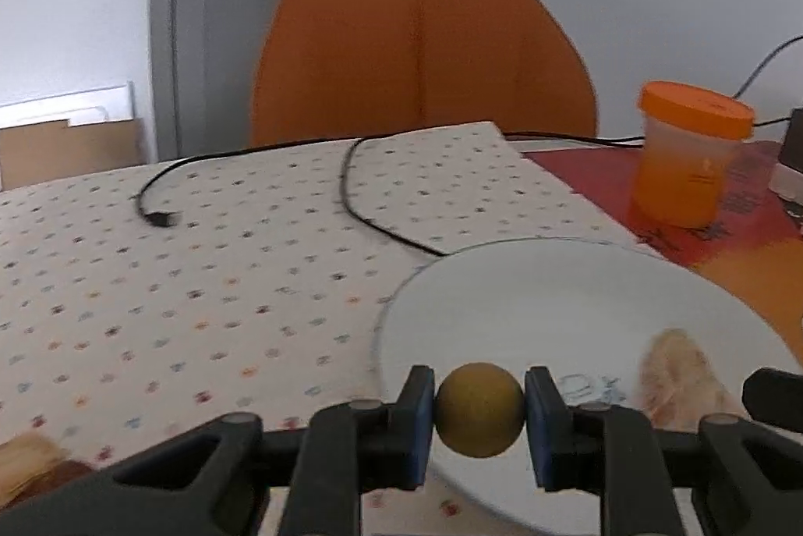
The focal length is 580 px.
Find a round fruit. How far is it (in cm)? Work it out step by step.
Position in the image: (478, 413)
Endpoints: (479, 363), (479, 457)
Size in pixels = 457 - 363 = 94 px
Physical size: about 2.3 cm
Distance = focal length * physical size / size in pixels = 580 * 2.3 / 94 = 14.2 cm
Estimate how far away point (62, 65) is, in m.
1.226
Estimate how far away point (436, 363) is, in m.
0.262
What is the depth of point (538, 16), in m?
0.781
